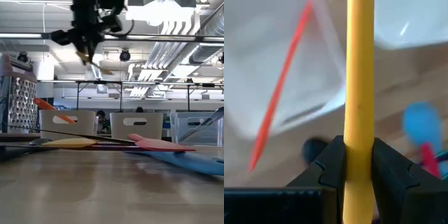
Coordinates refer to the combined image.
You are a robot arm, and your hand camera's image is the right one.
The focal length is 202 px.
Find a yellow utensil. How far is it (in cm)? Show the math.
Position in the image: (360, 75)
Edge pixels: (345, 112), (373, 112)
Apparent size = 373 - 345 = 28 px
True size: about 1.3 cm
Distance from the camera = focal length * true size / apparent size = 202 * 1.3 / 28 = 9.4 cm
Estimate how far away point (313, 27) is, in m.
0.27
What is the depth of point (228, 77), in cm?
27.9
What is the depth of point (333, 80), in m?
0.29
